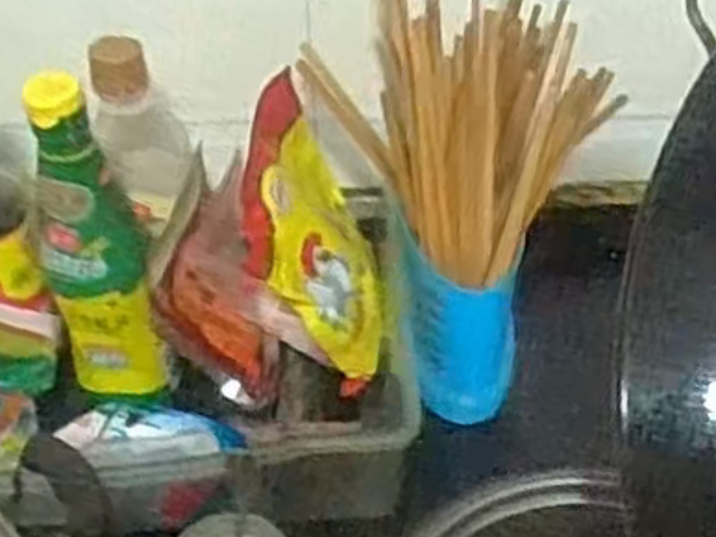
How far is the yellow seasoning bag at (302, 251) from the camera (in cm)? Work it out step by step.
Edge pixels: (256, 104), (376, 375)
Real span: about 20.5 cm
Apparent span = sqrt((376 - 256)^2 + (375 - 104)^2) = 296 px
Focal length: about 1180 px
Depth = focal length * real span / apparent span = 1180 * 20.5 / 296 = 81.7 cm
